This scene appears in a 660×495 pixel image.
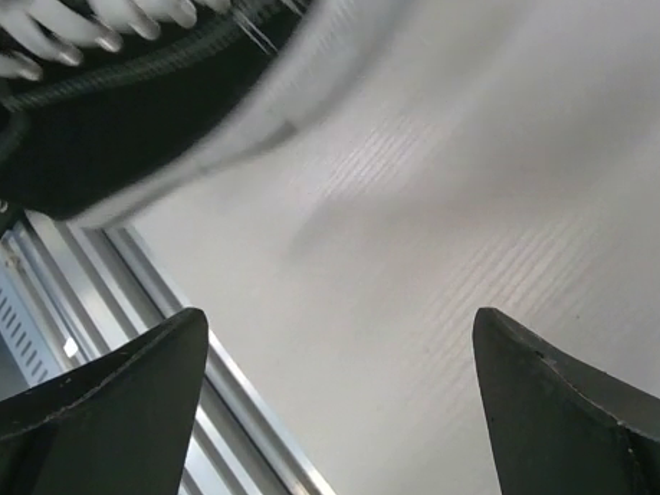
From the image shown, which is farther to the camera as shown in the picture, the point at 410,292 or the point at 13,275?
the point at 13,275

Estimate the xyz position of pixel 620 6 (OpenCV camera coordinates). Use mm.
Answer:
(151, -125, 283)

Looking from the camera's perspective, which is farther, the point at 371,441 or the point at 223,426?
the point at 223,426

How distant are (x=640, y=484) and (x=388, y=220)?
0.899 ft

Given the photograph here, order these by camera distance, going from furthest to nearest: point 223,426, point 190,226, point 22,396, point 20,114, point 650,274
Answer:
point 190,226 → point 223,426 → point 650,274 → point 20,114 → point 22,396

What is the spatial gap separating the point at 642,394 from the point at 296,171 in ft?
0.990

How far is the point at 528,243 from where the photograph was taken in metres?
0.294

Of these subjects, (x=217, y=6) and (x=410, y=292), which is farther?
(x=410, y=292)

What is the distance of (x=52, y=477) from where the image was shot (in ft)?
0.239

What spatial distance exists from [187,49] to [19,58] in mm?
66

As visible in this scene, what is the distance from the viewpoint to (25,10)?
0.178 metres

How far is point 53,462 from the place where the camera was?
0.240 ft

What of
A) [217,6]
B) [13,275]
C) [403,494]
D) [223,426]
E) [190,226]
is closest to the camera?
[217,6]

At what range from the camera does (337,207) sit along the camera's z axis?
354 mm

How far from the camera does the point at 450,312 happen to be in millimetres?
311

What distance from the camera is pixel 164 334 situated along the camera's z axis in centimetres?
12.0

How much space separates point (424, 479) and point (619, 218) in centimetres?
17.3

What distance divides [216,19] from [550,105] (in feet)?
0.661

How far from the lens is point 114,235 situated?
45.1 cm

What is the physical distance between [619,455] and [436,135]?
27.3 centimetres

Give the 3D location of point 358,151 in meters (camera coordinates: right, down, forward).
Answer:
(0.018, -0.060, 0.350)

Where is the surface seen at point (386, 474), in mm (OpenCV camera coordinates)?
(32, 129, 320)

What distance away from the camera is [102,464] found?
0.087 meters
